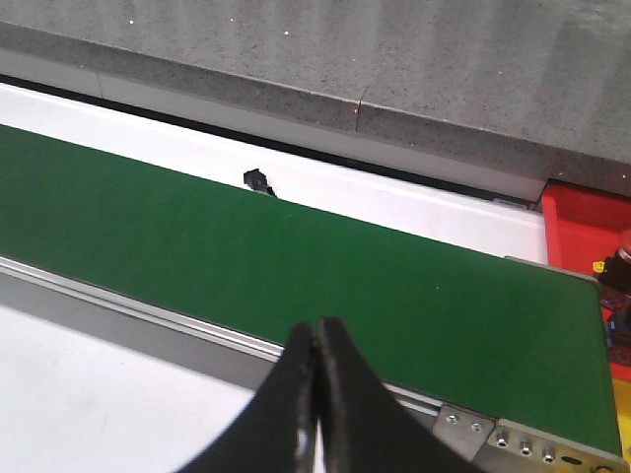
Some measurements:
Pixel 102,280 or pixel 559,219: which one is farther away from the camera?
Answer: pixel 559,219
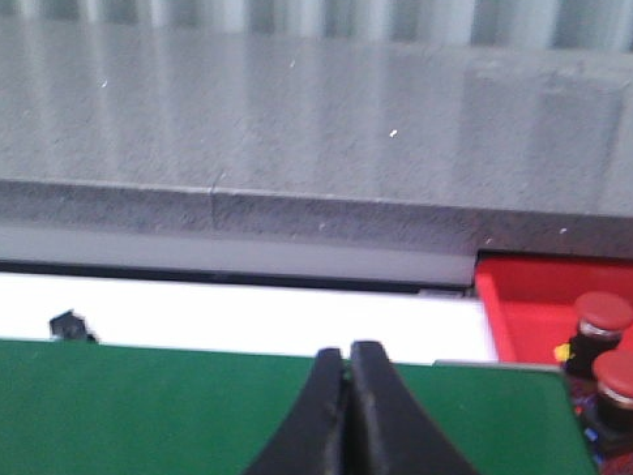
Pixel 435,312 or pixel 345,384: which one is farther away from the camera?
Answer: pixel 435,312
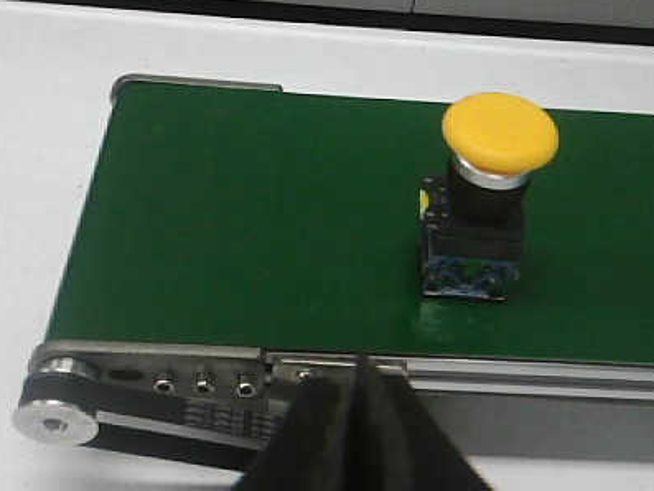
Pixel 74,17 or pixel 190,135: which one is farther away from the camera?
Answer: pixel 74,17
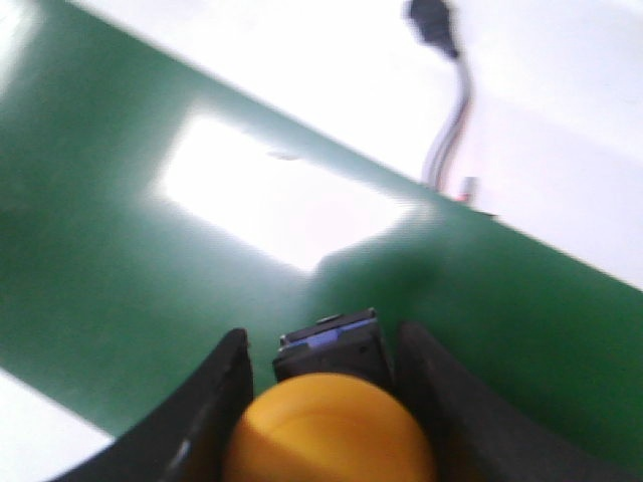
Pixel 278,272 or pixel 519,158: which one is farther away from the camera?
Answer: pixel 519,158
